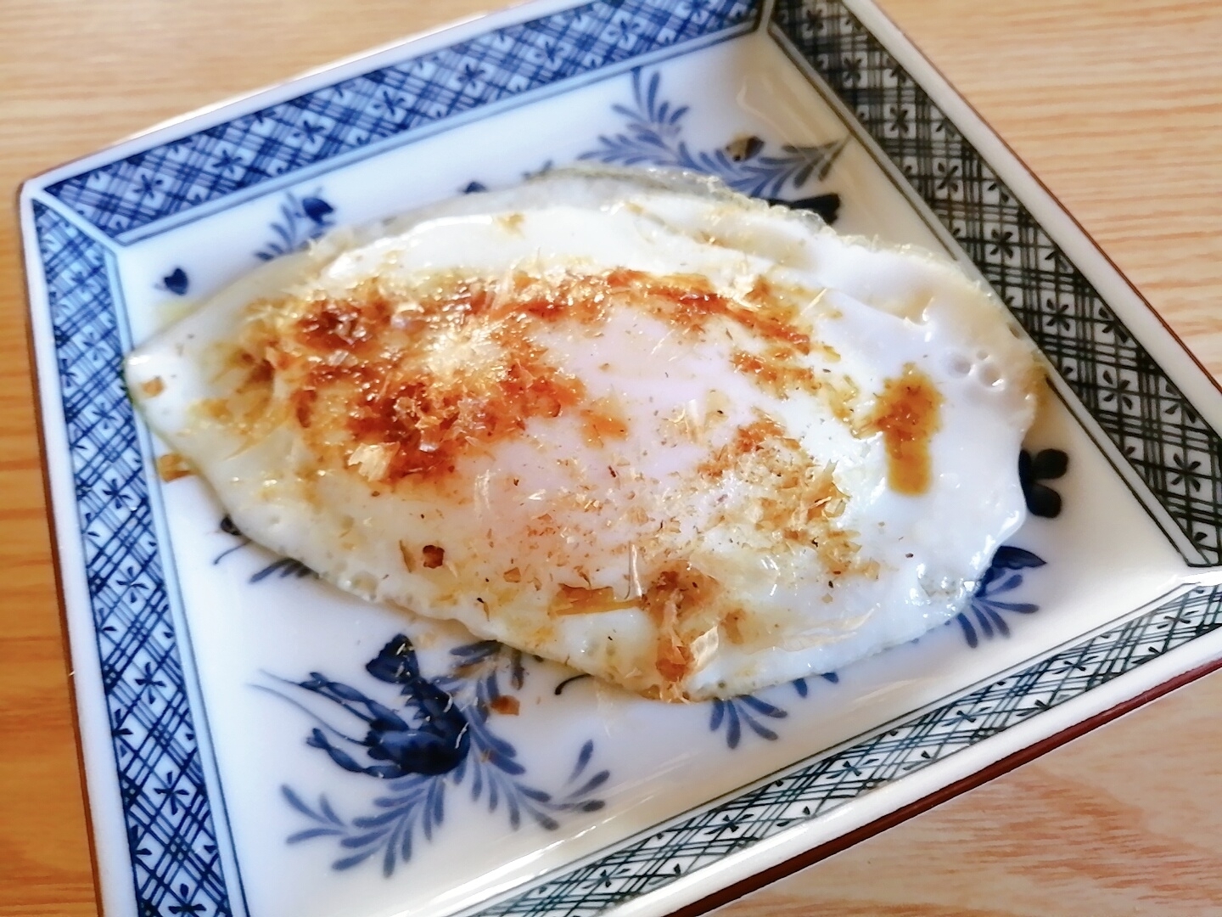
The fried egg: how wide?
That'd be about 0.070 m.

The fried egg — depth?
It's roughly 0.167 m from the lens.

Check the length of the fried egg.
My estimate is 0.125 m.

